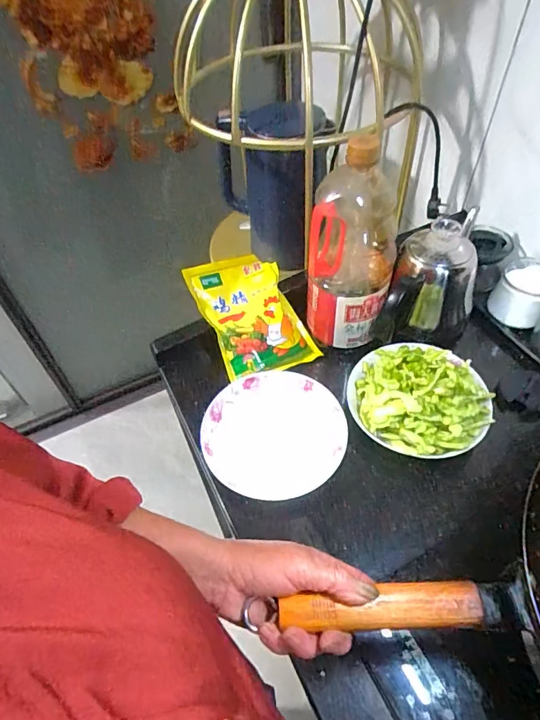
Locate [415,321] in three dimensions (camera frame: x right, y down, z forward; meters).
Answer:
(0.218, -0.057, 0.684)

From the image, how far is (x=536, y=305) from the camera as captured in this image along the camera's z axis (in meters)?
0.644

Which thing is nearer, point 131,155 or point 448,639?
point 448,639

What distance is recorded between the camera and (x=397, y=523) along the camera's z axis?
0.520 m

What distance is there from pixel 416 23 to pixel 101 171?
2.477ft

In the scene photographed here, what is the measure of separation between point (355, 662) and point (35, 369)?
1.276 meters

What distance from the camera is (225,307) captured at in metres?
0.655

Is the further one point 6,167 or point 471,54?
point 6,167

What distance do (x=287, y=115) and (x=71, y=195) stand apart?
678mm

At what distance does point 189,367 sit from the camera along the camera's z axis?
67.4 cm

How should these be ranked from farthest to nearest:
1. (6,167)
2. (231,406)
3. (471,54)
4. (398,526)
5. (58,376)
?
(58,376) → (6,167) → (471,54) → (231,406) → (398,526)

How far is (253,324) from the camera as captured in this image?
2.121 feet

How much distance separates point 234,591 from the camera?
326mm

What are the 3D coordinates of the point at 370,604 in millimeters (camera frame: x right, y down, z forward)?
(72, 175, 327)

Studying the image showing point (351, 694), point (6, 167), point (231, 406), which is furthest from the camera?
point (6, 167)

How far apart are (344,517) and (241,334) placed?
27.7 cm

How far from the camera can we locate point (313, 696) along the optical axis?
0.426 meters

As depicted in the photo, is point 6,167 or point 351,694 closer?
point 351,694

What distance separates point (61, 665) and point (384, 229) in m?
0.509

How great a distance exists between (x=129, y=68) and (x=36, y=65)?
0.181 metres

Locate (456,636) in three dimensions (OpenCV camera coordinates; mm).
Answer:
(177, 262, 433)

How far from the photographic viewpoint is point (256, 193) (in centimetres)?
92.1

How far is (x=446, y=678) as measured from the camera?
419 mm
